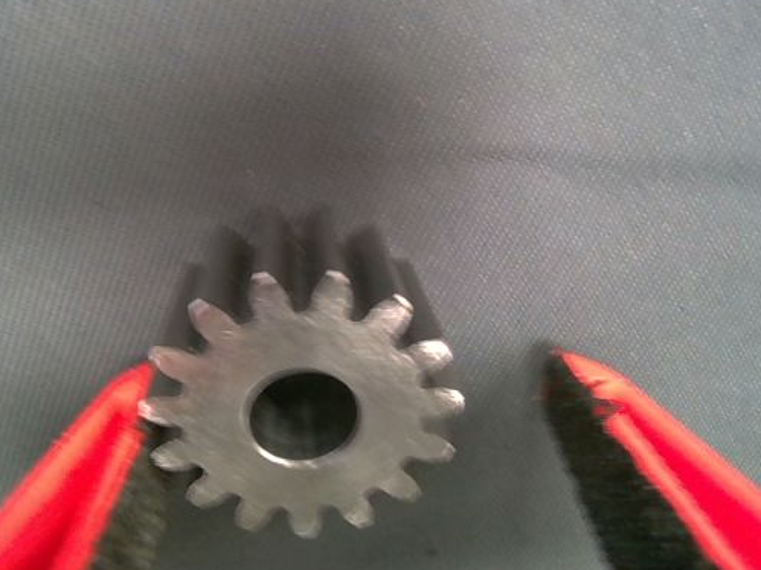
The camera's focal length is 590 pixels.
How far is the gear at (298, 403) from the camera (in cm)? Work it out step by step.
True size ≈ 4.1 cm
Edges: (142, 403), (462, 403)
Size in pixels = 462 − 142 = 320 px
Depth = focal length × true size / size in pixels = 590 × 4.1 / 320 = 7.6 cm
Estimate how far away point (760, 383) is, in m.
0.103
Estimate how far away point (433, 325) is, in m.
0.076
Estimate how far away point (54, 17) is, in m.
0.076
